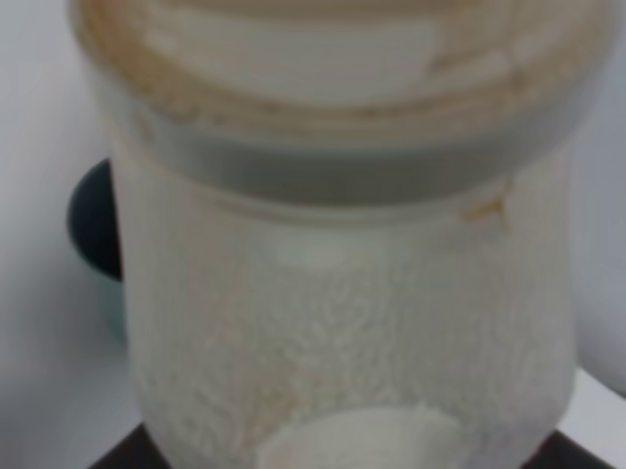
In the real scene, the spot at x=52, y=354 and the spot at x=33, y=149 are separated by 5.5 in, point to point.
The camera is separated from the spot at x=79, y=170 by 14.5 in.
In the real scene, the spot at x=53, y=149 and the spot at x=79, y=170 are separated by 1.0 in, point to point.
